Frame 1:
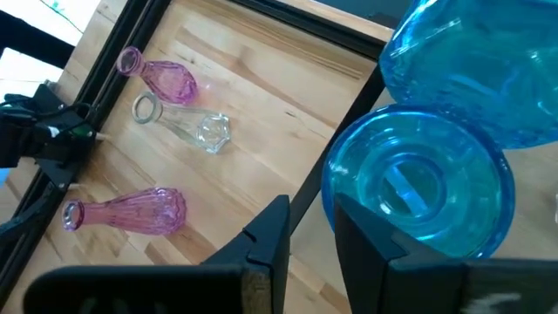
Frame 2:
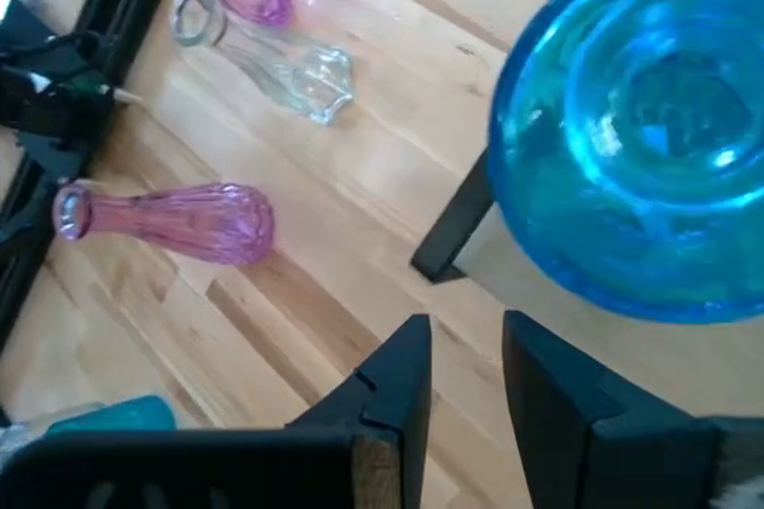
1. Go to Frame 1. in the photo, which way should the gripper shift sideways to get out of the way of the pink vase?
right
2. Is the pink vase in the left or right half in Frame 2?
left
